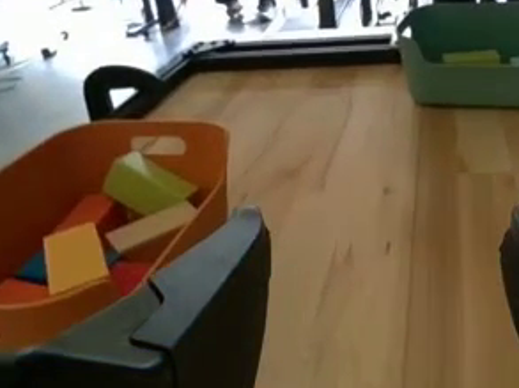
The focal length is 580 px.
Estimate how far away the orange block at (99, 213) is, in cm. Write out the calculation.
Actual size ~ 4.1 cm
Edges: (70, 212), (127, 214)
Size in the image = sqrt((127 - 70)**2 + (214 - 212)**2) = 57 px
Distance = focal length * actual size / size in the image = 580 * 4.1 / 57 = 41.7 cm
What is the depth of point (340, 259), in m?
0.347
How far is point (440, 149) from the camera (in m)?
0.443
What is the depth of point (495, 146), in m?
0.438
